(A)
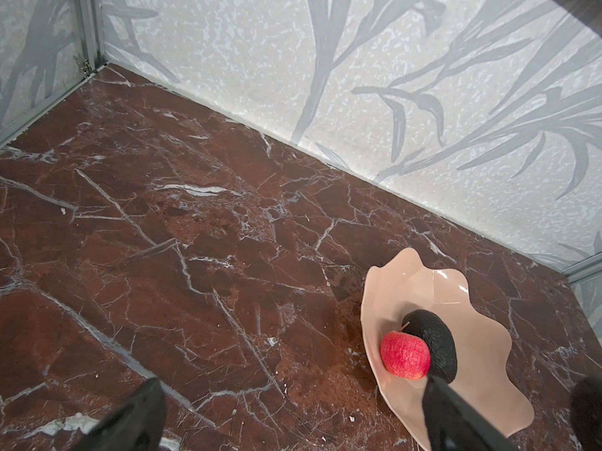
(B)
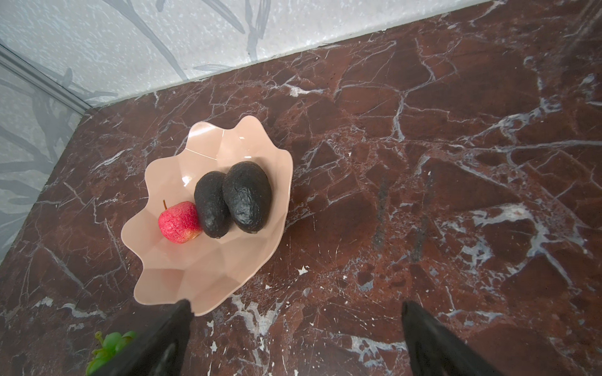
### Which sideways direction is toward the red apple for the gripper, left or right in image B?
left

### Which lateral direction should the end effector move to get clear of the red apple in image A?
left

